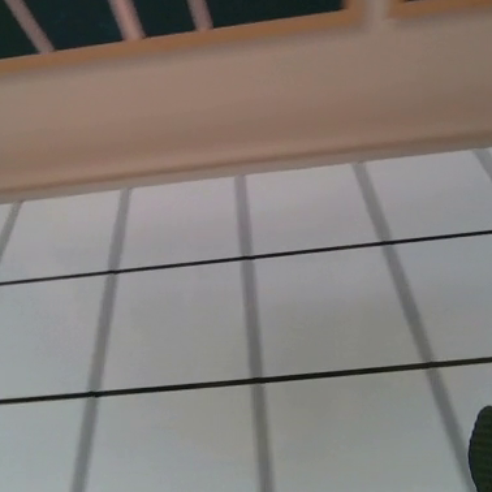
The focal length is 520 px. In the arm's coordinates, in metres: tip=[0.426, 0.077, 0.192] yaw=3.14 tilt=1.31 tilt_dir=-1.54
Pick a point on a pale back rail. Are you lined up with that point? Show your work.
Pale back rail: pixel (214, 112)
Going straight down, the gripper lands: below the picture
Gap right in the picture ~ -0.018 m
Gap up in the picture ~ 0.360 m
Picture right, in the arm's axes = (cos(yaw), sin(yaw)) = (cos(3.14), sin(3.14)) = (-1.000, 0.002)
Picture up, in the arm's axes = (-sin(yaw), cos(yaw)) = (-0.002, -1.000)
Move = gap right * picture right + gap up * picture up = -0.018 * (-1.000, 0.002) + 0.360 * (-0.002, -1.000) = (0.017, -0.360) m
New position = tip + move = (0.426, 0.077) + (0.017, -0.360) = (0.443, -0.283) m
Distance to move = sqrt(0.017**2 + (-0.360)**2) = 0.360 m
Lined up (within 0.02 m)? 0.360 >= 0.02, so no
